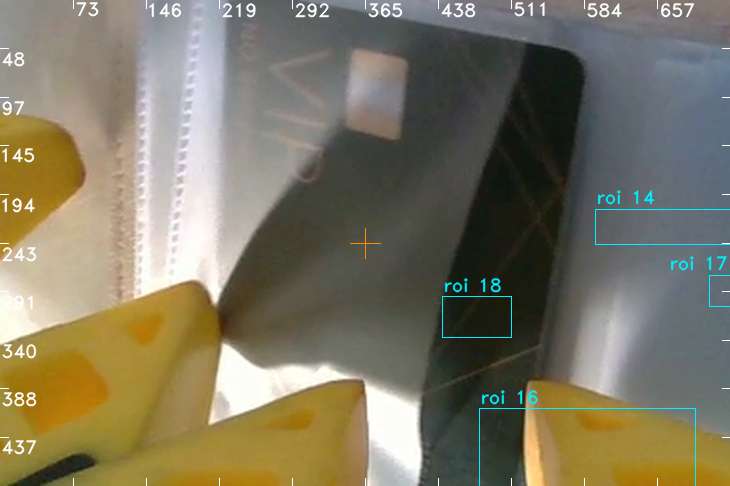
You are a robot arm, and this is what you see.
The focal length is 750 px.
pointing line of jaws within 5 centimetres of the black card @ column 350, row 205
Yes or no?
yes
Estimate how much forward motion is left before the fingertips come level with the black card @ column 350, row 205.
2.7 centimetres
